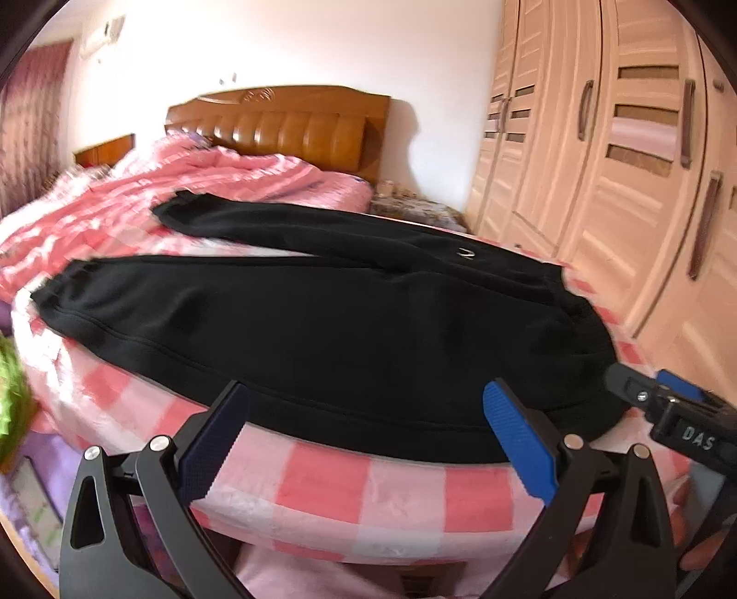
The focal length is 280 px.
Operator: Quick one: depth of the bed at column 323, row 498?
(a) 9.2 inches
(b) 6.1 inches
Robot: b
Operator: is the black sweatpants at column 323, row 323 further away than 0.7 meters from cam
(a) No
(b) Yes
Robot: a
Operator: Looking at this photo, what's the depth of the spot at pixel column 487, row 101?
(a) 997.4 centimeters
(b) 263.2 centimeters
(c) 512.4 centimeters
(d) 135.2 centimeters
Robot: d
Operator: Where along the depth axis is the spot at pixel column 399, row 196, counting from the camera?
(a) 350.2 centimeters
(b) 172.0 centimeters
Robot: b
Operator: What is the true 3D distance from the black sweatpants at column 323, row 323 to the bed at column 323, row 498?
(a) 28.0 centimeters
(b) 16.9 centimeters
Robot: b
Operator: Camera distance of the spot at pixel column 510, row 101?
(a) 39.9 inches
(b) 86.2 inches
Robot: a
